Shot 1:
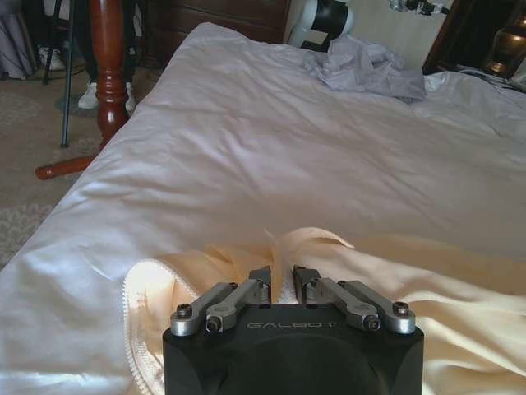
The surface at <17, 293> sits 0.28 metres from the camera.
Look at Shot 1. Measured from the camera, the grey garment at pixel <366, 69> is 1.04 metres away.
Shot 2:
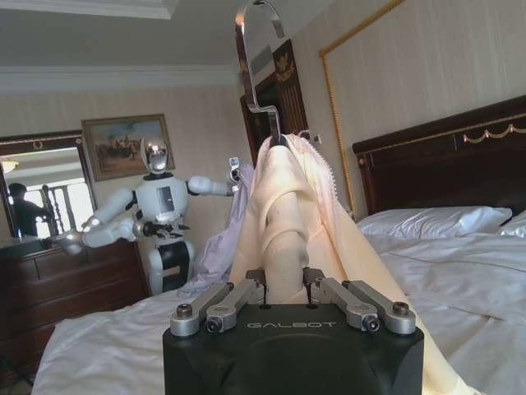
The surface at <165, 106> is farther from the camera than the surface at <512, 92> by 1.97 metres.
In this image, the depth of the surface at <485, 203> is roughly 1.77 metres.
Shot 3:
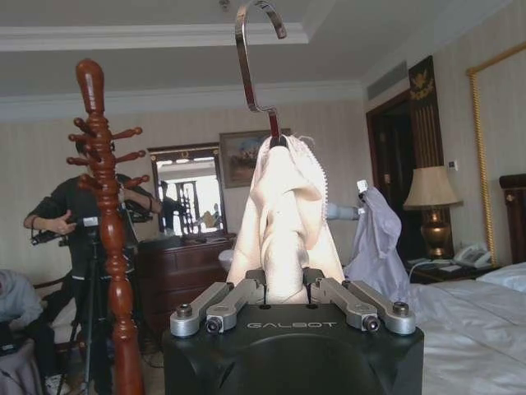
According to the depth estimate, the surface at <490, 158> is 2.30 metres from the camera.
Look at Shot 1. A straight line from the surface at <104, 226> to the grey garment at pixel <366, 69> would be 0.96 metres long.
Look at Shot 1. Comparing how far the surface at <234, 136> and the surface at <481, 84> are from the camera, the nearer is the surface at <234, 136>.
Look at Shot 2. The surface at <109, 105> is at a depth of 3.30 metres.
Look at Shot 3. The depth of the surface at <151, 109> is 3.47 metres.
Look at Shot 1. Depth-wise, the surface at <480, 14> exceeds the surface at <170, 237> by 2.61 metres.
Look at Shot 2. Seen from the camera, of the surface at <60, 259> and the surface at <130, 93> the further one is the surface at <130, 93>.
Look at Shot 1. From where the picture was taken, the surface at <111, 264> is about 0.32 metres away.
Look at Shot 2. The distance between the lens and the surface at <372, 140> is 2.30 metres.
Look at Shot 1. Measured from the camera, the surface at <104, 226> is 0.35 metres away.
